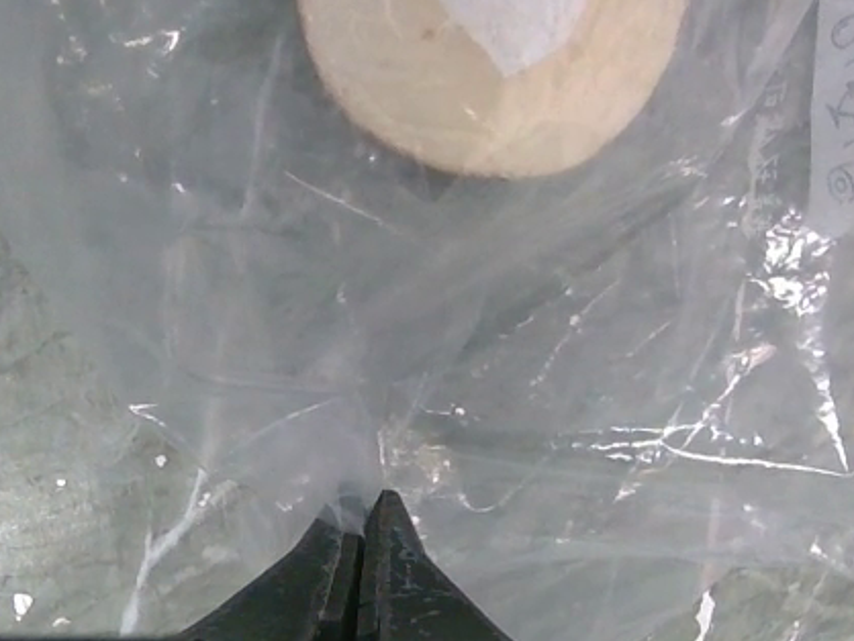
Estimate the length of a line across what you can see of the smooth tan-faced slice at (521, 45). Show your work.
True size ≈ 7.1 cm
Edge pixels: (309, 45), (675, 45)
Apparent size = 675 - 309 = 366 px
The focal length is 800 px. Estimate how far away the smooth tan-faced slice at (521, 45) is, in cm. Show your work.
Depth = focal length · true size / apparent size = 800 · 7.1 / 366 = 15.5 cm
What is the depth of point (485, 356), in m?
0.20
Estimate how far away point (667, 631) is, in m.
0.25
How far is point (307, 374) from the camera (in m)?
0.19
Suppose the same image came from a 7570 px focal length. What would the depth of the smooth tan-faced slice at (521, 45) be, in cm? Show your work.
Depth = focal length · true size / apparent size = 7570 · 7.1 / 366 = 146.8 cm
